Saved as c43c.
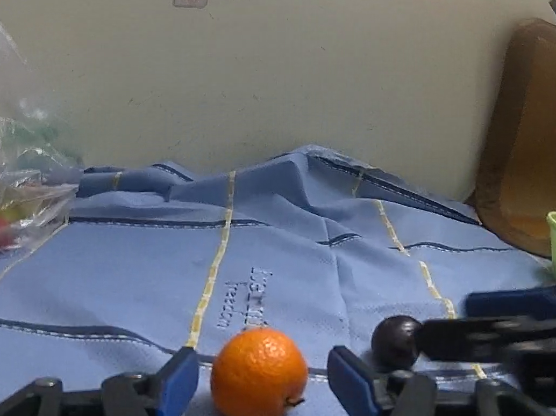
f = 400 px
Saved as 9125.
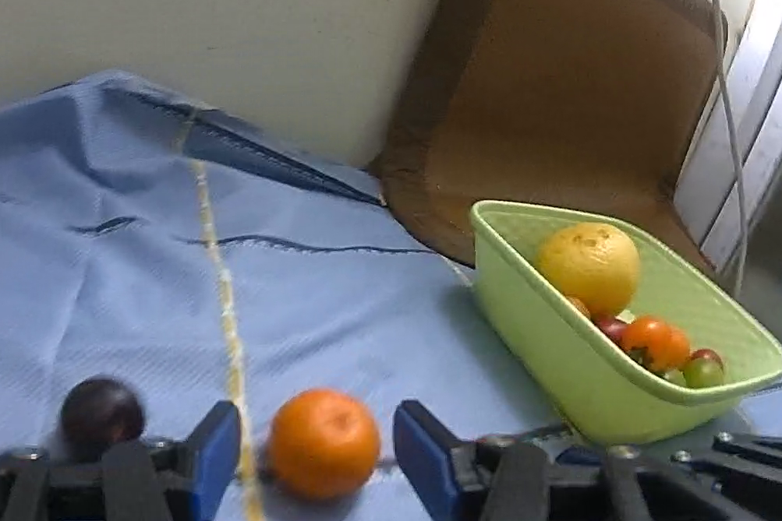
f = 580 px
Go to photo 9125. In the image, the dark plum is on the left.
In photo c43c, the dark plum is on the right.
